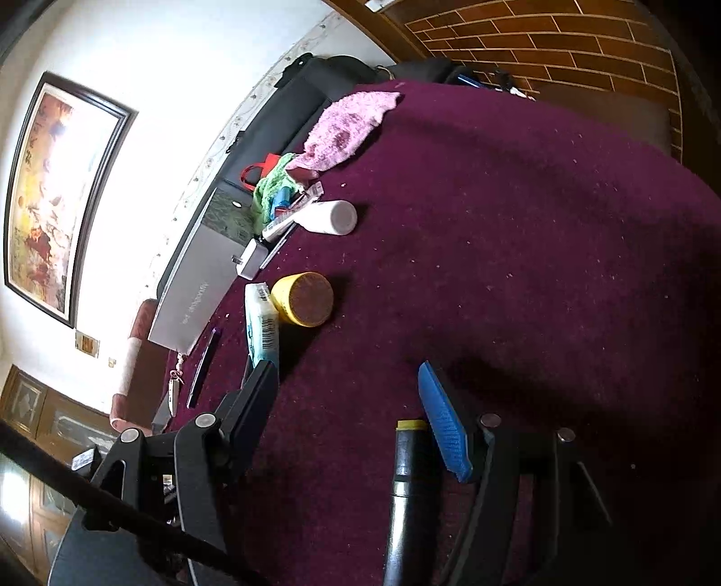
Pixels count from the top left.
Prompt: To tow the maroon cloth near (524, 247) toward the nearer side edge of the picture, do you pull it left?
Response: no

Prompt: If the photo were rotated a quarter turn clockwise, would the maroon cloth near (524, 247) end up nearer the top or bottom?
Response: bottom

